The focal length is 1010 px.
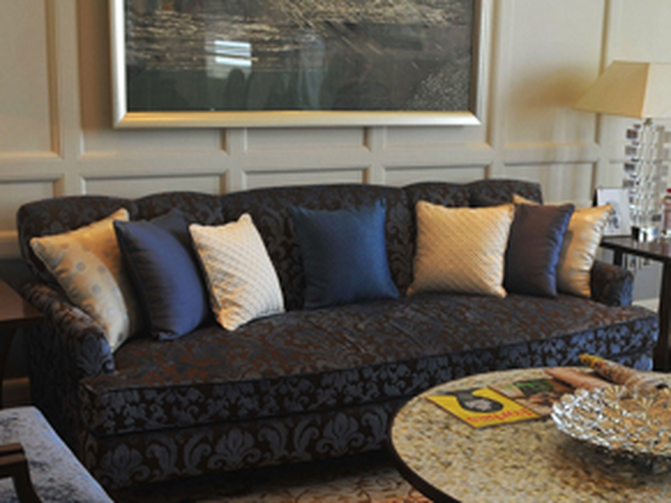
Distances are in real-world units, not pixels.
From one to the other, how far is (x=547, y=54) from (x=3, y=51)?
233 cm

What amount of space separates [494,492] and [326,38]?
2.36m

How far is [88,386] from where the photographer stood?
9.60ft

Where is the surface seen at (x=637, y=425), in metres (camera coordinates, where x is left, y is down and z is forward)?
(-0.75, 0.43, 2.44)

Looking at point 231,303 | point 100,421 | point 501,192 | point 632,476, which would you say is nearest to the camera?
point 632,476

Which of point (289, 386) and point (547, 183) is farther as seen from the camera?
point (547, 183)

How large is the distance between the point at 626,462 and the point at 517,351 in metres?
1.17

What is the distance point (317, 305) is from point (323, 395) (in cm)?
64

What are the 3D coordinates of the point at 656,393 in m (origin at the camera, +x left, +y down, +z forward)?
(-0.85, 0.38, 2.62)

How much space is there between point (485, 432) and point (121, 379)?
1091mm

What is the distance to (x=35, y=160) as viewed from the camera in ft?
12.0

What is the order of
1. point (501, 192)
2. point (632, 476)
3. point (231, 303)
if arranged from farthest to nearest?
point (501, 192), point (231, 303), point (632, 476)

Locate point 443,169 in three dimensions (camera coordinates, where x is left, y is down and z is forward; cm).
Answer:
(-48, -36, 444)

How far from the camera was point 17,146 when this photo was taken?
3.64 meters

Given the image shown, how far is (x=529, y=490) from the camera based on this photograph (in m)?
2.21

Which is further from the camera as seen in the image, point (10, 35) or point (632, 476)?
point (10, 35)

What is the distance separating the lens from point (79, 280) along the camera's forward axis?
3.21 m

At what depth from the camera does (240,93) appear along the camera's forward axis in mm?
3930

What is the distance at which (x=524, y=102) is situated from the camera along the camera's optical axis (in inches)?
180

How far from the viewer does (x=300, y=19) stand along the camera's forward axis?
400 cm

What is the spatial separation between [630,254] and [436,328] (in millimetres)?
1648

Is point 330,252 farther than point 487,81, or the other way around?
point 487,81

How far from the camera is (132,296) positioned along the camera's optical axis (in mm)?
3353
